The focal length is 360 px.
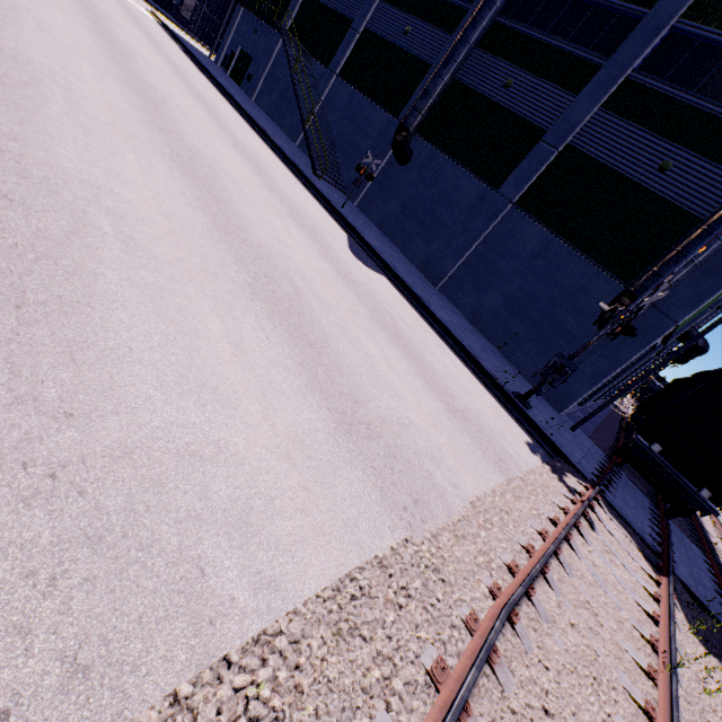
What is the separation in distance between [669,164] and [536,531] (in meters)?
14.5

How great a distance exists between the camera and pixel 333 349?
6.71 m

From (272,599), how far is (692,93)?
19.4 metres

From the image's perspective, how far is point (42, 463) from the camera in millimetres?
2557

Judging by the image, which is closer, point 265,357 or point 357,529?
point 357,529

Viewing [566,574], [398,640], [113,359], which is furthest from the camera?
[566,574]

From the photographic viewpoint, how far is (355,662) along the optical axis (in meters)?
2.81

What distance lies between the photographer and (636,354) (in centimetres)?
1305

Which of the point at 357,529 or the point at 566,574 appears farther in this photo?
the point at 566,574

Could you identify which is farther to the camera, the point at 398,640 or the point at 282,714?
the point at 398,640

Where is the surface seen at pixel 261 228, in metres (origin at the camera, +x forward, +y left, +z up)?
(9.05, 2.50, 3.32)

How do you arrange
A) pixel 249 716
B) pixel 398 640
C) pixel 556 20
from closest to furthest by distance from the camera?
pixel 249 716
pixel 398 640
pixel 556 20

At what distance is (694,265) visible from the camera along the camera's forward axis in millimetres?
11406

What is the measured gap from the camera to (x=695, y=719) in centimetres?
518

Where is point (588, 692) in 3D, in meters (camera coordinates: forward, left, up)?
(4.18, -2.63, -3.83)

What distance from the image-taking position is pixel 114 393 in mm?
3295

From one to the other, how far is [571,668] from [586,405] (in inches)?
849

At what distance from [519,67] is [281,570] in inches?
852

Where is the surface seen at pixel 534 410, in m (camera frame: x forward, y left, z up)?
(12.20, -5.85, -1.66)

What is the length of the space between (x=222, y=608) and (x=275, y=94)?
3359 cm

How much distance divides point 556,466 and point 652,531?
381 centimetres

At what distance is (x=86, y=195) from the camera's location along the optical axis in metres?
5.29

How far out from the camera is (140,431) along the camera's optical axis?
3186 millimetres
